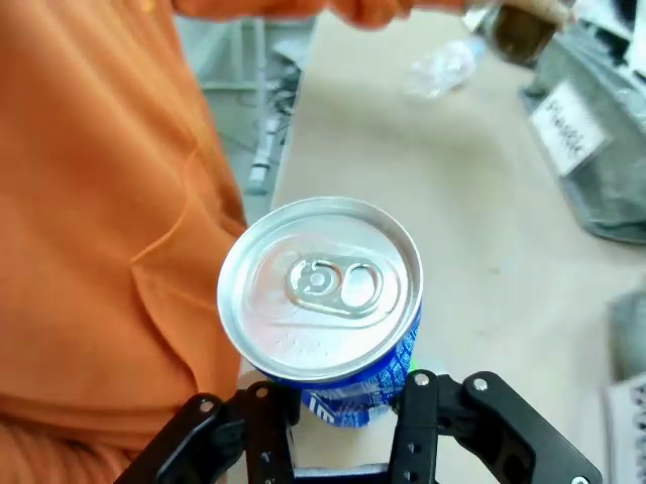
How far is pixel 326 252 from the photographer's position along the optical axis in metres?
0.111

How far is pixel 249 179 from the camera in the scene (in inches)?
61.14

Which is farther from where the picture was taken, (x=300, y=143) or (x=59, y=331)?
(x=300, y=143)

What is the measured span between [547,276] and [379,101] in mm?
273

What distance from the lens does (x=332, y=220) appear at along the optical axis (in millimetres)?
117

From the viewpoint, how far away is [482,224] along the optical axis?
315 millimetres

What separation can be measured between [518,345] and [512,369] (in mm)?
21

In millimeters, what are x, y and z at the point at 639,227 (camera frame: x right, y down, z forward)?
(341, -22, 289)

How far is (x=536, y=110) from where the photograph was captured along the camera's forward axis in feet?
1.296

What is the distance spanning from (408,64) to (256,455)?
20.51 inches

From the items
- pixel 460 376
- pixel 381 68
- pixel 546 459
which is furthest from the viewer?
pixel 381 68

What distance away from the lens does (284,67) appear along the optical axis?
2.076 meters

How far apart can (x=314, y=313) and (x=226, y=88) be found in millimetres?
2182

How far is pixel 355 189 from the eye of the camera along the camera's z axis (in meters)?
0.329

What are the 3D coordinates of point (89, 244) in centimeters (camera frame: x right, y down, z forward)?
(-11.5, -0.2, 15.5)

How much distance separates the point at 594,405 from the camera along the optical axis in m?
0.220

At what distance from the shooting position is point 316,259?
11.0 cm

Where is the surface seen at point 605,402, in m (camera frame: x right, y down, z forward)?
(0.230, 0.127, 0.216)

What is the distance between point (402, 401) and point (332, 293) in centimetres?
3.8

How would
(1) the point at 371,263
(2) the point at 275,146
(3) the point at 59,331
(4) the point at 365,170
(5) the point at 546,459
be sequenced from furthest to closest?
(2) the point at 275,146 > (4) the point at 365,170 > (3) the point at 59,331 > (1) the point at 371,263 > (5) the point at 546,459

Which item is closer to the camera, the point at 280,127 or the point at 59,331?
the point at 59,331

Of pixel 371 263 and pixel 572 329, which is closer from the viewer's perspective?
pixel 371 263

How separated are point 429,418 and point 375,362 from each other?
2.2 centimetres
